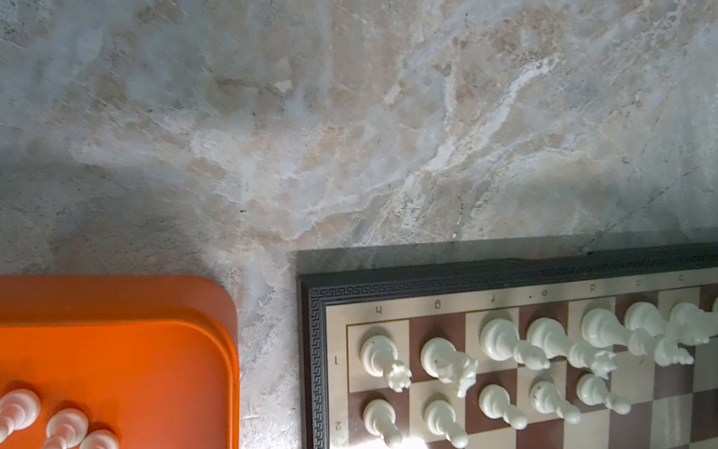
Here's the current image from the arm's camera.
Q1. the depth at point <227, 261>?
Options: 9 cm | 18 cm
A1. 18 cm

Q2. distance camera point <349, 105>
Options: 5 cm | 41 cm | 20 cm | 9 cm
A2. 20 cm

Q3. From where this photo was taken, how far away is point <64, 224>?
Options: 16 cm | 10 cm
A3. 16 cm

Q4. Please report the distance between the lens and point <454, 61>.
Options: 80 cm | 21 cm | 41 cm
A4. 21 cm

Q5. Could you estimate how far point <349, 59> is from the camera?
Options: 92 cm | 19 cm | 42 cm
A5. 19 cm

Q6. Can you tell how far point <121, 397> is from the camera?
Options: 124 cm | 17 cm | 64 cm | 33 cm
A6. 17 cm

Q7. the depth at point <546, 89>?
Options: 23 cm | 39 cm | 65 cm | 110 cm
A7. 23 cm

